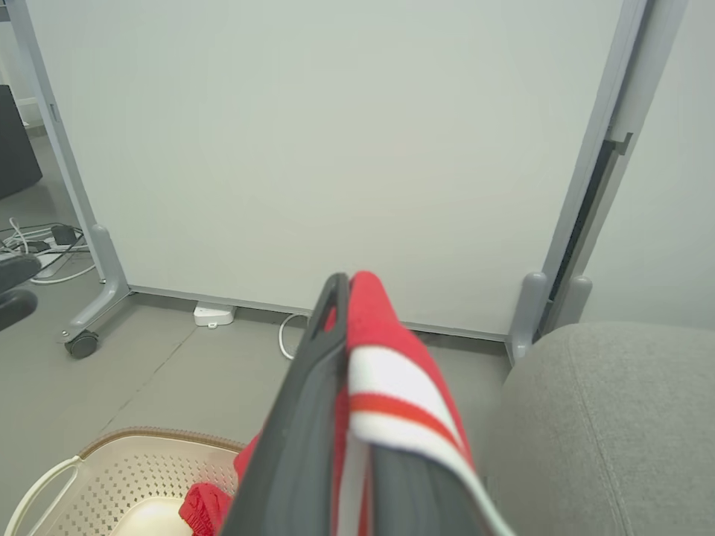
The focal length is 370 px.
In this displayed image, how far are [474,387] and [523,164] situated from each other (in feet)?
1.473

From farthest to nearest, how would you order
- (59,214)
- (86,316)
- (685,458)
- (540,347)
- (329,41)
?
(59,214) > (86,316) > (329,41) > (540,347) > (685,458)

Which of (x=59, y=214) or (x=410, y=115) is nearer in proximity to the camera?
(x=410, y=115)

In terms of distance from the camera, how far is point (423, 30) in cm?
51.4

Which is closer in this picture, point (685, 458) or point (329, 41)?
point (685, 458)

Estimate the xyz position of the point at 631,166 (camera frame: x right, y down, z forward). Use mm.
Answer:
(428, -159, 556)

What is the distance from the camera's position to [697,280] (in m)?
0.628

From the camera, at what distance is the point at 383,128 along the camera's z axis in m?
0.596

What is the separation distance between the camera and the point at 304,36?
545 mm

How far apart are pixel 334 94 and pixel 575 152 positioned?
39.2cm

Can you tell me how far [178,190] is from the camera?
729mm

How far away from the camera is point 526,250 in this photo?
66.4cm

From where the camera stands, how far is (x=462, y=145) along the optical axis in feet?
1.930

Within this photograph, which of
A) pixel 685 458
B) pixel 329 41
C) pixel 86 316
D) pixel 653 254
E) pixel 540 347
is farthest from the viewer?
pixel 86 316

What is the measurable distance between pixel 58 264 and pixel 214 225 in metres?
0.734

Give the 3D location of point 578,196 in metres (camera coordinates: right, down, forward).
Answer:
(0.365, -0.119, 0.596)

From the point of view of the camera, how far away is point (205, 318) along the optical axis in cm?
88.6

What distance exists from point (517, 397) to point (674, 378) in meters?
0.152

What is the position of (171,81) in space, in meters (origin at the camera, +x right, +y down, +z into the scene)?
(-0.322, -0.323, 0.616)

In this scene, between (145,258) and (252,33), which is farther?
(145,258)

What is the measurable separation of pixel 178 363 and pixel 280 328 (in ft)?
0.770

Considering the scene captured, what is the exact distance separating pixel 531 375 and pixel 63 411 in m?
0.818

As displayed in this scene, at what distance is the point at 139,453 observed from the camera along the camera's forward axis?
494mm
